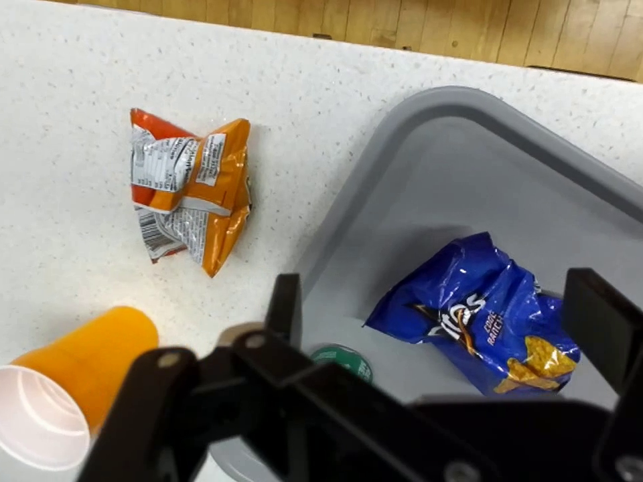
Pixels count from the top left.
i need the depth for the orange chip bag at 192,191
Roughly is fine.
Roughly 346mm
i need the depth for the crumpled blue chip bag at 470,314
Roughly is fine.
Roughly 331mm
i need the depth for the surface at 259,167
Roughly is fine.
Roughly 376mm
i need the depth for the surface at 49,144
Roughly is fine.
Roughly 409mm
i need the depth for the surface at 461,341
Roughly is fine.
Roughly 326mm
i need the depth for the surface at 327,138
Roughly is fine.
Roughly 355mm
